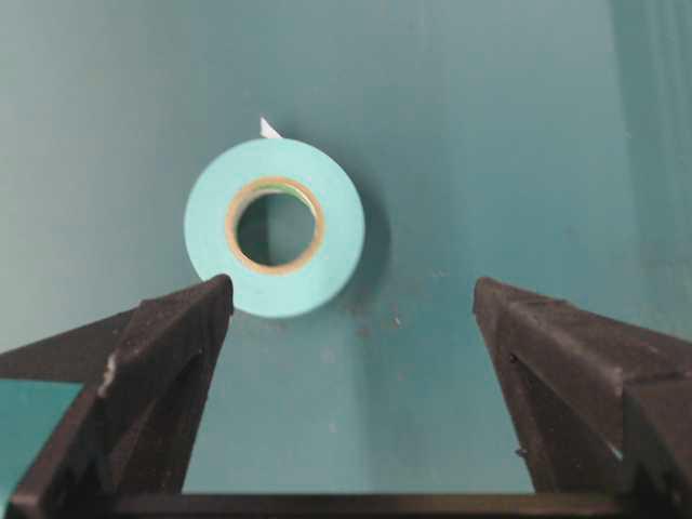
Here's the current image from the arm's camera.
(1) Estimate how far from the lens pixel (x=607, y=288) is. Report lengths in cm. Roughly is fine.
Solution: 22 centimetres
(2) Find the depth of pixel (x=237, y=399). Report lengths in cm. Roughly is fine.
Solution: 21 centimetres
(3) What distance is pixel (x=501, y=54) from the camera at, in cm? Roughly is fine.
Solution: 23 centimetres
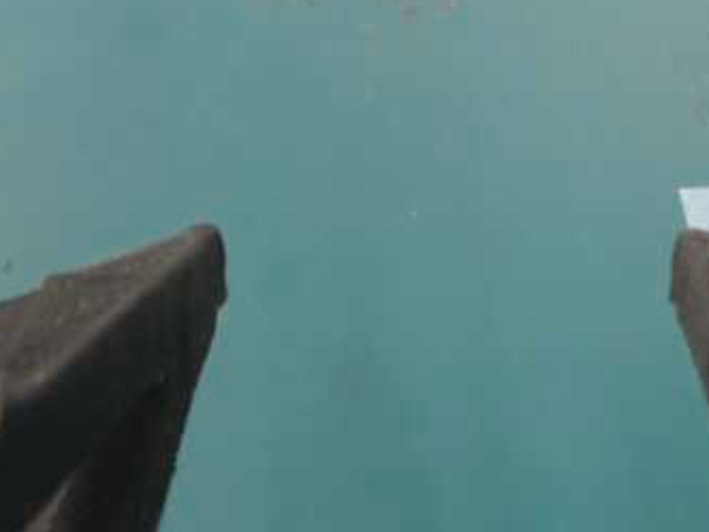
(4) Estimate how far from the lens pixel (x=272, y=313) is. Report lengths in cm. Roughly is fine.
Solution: 30 centimetres
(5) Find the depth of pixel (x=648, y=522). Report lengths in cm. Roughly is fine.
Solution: 27 centimetres
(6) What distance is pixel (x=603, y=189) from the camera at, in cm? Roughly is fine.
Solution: 32 centimetres
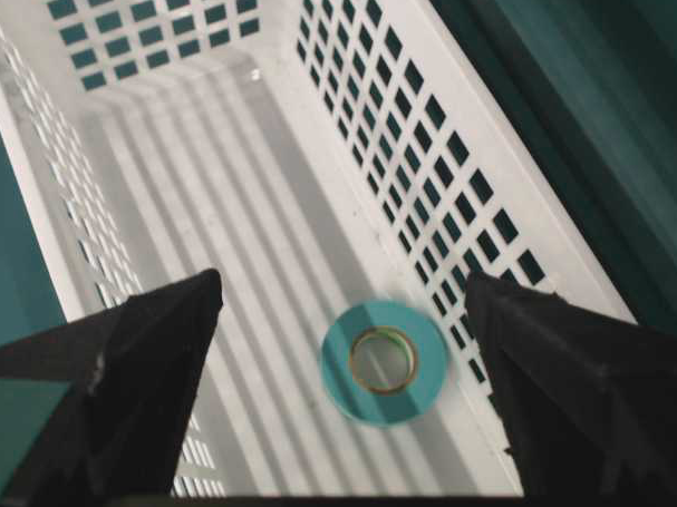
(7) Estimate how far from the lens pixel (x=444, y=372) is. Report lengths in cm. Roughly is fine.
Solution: 30 centimetres
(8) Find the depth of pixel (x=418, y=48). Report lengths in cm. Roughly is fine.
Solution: 24 centimetres
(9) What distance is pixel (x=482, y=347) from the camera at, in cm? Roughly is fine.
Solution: 14 centimetres
